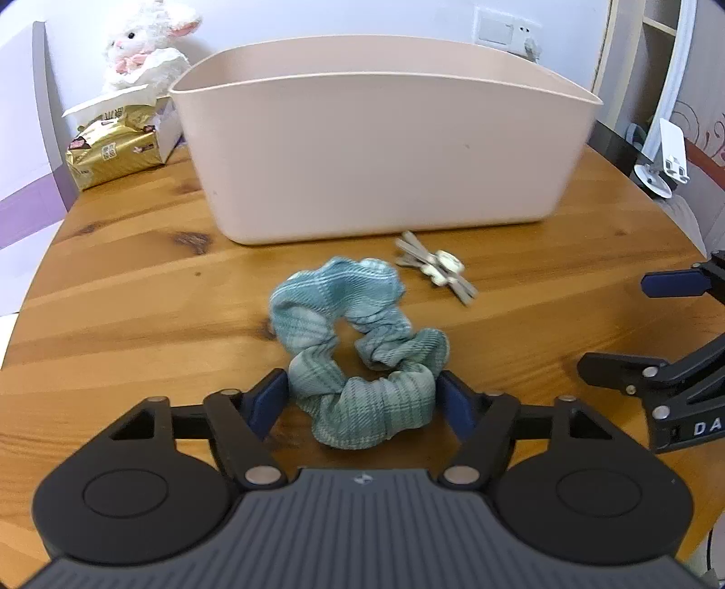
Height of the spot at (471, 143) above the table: 8.1 centimetres.
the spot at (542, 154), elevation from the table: 7.5 centimetres.
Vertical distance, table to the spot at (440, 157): 7.0 centimetres.
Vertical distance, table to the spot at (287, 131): 9.0 centimetres.
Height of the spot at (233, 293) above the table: 0.0 centimetres.
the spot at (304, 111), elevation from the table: 10.1 centimetres.
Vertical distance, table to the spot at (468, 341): 0.0 centimetres.
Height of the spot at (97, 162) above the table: 3.3 centimetres.
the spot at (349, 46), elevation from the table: 10.7 centimetres.
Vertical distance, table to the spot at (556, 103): 11.4 centimetres.
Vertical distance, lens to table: 15.6 centimetres.
